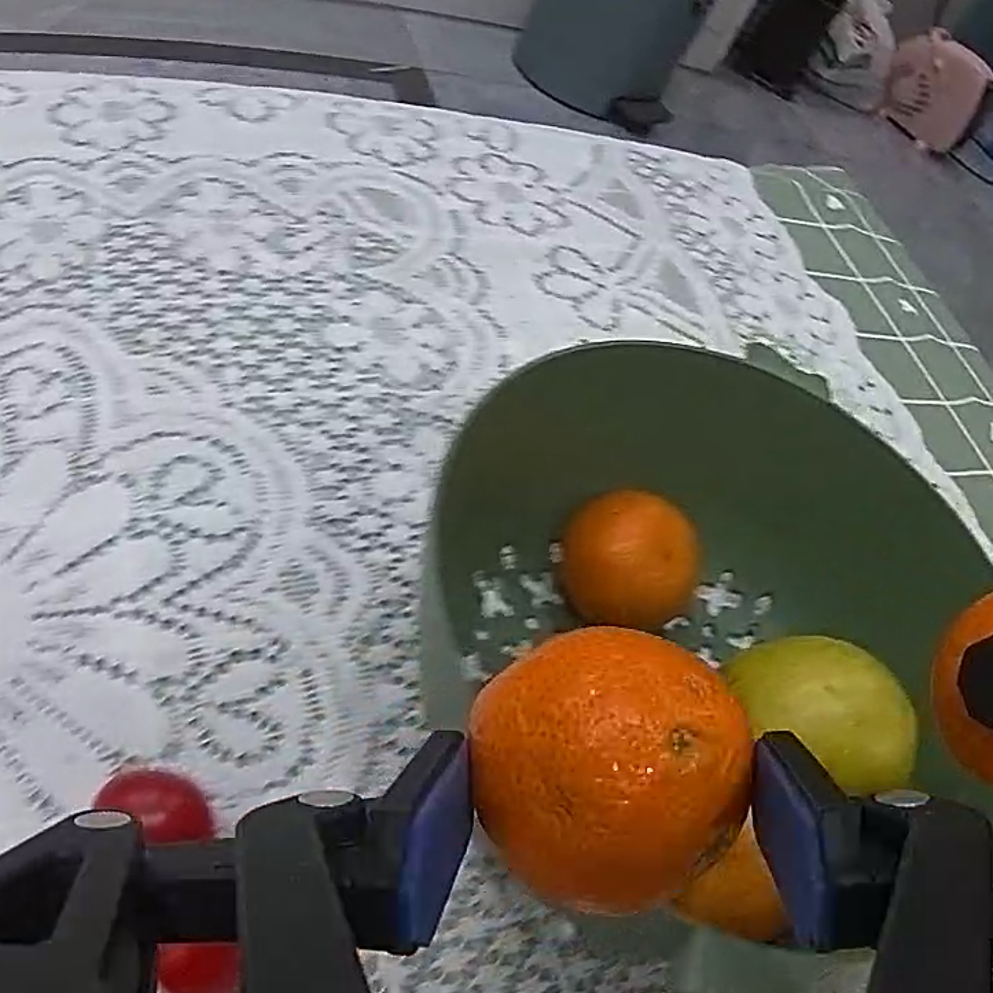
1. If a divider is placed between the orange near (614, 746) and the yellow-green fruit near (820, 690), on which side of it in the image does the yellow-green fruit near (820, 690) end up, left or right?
Right.
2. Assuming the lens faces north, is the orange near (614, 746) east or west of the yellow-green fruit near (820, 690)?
West.
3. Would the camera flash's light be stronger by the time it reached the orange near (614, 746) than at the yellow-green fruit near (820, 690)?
Yes.
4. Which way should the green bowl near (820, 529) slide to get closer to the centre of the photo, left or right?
Left.
